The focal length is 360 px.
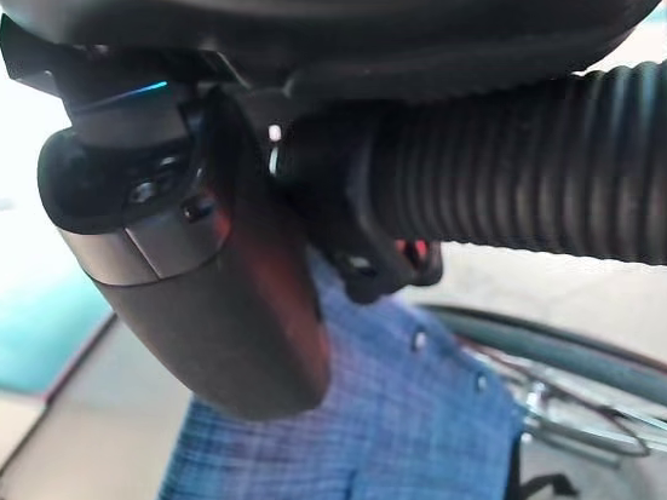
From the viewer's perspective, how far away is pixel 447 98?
0.063 m

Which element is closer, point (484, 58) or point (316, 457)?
point (484, 58)

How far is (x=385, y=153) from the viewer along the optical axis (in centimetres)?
6.8

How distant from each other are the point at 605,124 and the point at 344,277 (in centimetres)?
5.6

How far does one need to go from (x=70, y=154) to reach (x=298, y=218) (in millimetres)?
42

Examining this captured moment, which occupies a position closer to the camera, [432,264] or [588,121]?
[588,121]

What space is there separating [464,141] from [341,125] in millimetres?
22

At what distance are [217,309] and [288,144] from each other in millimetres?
35

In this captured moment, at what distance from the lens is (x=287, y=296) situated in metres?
0.077

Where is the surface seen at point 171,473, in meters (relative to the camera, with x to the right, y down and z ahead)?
(-0.051, 0.070, 0.113)

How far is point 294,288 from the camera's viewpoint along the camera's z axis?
7.9cm

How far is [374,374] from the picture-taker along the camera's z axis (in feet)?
0.627

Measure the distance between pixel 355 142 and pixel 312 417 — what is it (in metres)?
0.124

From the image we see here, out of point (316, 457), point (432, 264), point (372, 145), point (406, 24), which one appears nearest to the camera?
point (406, 24)

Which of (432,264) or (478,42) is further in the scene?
(432,264)

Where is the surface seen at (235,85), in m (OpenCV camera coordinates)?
(-0.017, -0.029, 0.062)

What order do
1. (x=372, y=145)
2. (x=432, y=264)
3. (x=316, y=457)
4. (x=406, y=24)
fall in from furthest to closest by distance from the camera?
(x=316, y=457) > (x=432, y=264) > (x=372, y=145) > (x=406, y=24)

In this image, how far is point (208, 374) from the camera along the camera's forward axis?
0.258ft

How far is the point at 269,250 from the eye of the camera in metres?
0.069

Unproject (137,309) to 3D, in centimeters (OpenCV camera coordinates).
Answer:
(-3.5, 1.1, 6.4)

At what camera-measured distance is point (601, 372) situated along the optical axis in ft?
1.042

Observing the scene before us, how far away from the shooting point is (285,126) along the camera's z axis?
0.073 meters
